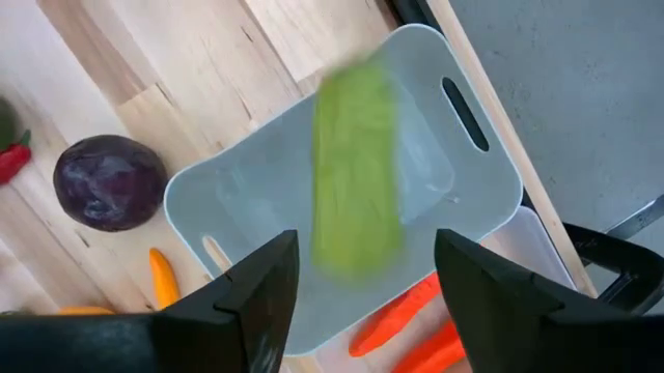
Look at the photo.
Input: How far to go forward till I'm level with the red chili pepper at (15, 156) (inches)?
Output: 5.7 inches.
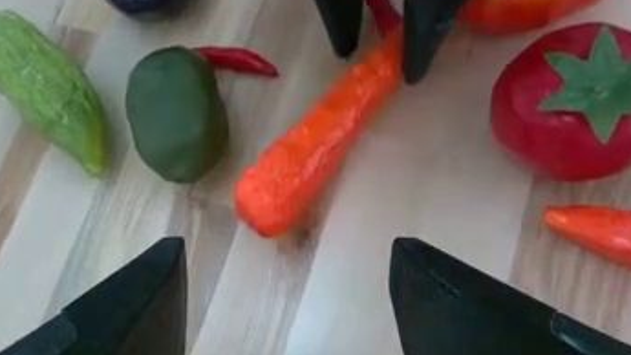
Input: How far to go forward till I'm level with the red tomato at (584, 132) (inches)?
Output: 4.8 inches.
